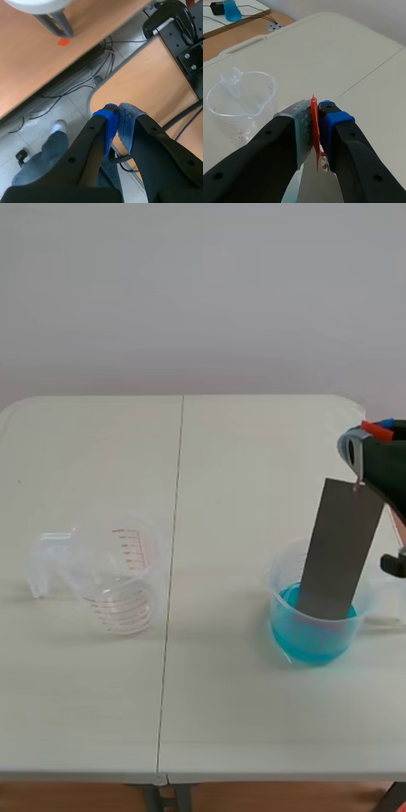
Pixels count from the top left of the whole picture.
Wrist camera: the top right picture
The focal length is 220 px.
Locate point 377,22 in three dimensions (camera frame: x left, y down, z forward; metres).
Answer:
(-0.238, -0.261, 0.688)

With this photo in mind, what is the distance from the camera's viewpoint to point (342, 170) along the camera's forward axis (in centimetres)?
8.8

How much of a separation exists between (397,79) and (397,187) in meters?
0.42

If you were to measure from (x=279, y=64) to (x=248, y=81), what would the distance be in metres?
0.15

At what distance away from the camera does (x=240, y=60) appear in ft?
1.64

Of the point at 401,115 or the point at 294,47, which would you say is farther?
the point at 294,47

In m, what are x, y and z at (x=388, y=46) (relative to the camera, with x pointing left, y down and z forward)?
(-0.206, -0.137, 0.515)

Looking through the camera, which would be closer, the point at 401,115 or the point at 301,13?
the point at 401,115

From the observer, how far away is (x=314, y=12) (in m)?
0.90

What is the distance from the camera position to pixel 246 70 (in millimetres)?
479

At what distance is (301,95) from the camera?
1.398 ft

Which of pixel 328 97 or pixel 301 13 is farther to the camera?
pixel 301 13

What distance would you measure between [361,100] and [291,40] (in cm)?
24.6

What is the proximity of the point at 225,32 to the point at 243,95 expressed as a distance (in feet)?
2.39

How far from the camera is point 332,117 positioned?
4.07 inches

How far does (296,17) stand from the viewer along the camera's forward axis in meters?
1.01

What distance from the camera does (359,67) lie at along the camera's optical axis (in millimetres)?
469
